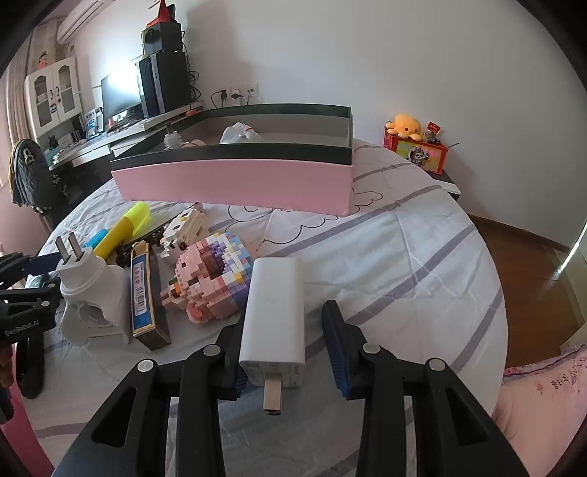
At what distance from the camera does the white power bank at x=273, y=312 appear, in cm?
8.3 cm
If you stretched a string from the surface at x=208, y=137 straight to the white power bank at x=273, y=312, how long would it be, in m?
0.391 m
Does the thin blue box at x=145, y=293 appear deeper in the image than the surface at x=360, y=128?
no
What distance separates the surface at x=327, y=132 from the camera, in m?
0.336 m
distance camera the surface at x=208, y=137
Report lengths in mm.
362 mm
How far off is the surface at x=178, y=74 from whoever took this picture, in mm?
855 mm
